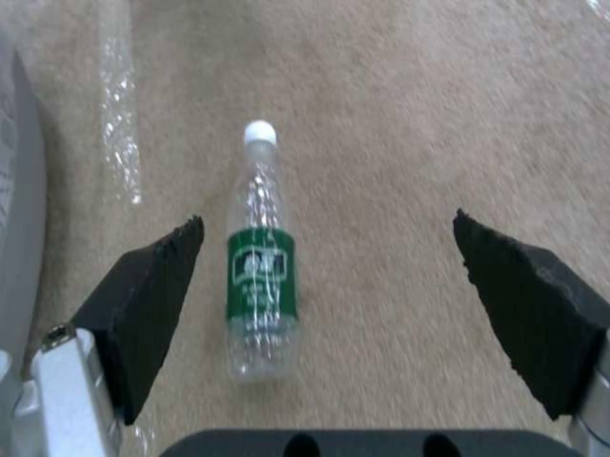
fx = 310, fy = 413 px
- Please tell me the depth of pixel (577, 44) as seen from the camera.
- 370 millimeters
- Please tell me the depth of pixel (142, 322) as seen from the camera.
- 85 millimeters
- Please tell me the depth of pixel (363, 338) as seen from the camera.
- 278 millimeters
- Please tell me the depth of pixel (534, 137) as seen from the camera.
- 334 millimeters
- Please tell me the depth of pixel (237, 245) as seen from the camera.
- 248 millimeters
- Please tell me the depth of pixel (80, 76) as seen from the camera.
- 392 millimeters
